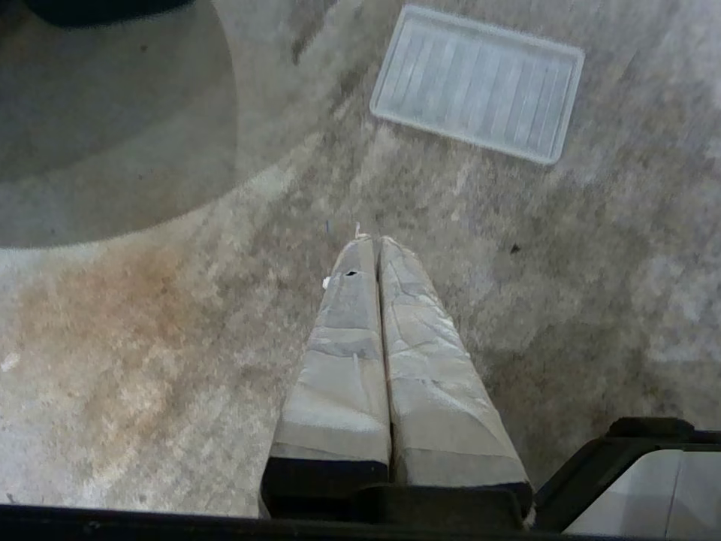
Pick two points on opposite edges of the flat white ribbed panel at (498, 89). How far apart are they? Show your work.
Actual size ≈ 27.4 cm
Edges: (384, 58), (572, 109)
Apparent size = √((572 − 384)² + (109 − 58)²) = 195 px
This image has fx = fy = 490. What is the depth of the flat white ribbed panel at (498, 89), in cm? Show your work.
Depth = focal length × actual size / apparent size = 490 × 27.4 / 195 = 68.9 cm
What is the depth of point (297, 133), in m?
0.684
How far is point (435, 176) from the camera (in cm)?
66.5
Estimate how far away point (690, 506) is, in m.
0.350
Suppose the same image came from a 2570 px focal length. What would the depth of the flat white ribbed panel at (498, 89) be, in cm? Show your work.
Depth = focal length × actual size / apparent size = 2570 × 27.4 / 195 = 361.1 cm
